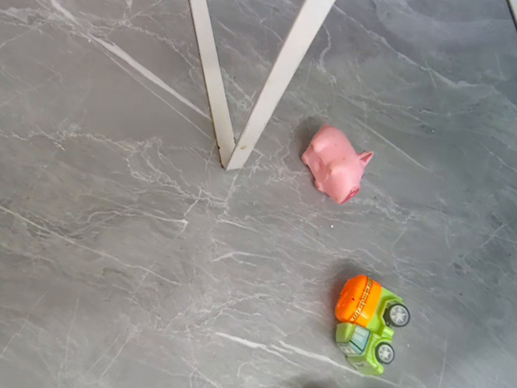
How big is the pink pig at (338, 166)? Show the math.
Actual size: about 3.8 cm
Opposite edges: (309, 146), (360, 181)
Size in the image = sqrt((360 - 309)^2 + (181 - 146)^2) = 62 px
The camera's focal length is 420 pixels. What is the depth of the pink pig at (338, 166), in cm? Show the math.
Depth = focal length * actual size / size in the image = 420 * 3.8 / 62 = 25.7 cm
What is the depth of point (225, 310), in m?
0.254
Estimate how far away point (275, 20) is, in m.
0.307
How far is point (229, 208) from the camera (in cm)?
26.9
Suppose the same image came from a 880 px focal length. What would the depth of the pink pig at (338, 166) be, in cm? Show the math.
Depth = focal length * actual size / size in the image = 880 * 3.8 / 62 = 53.9 cm
